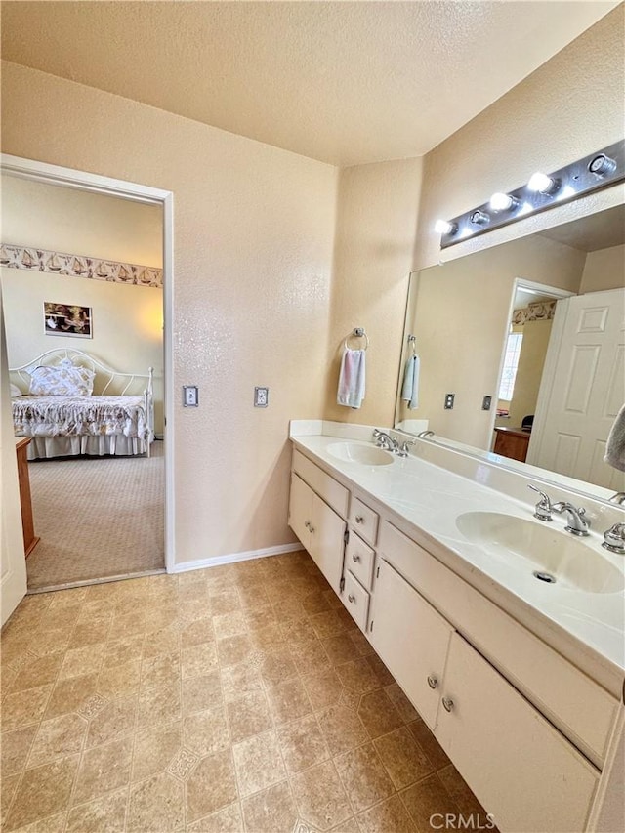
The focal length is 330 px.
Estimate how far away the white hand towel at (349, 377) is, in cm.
204.3
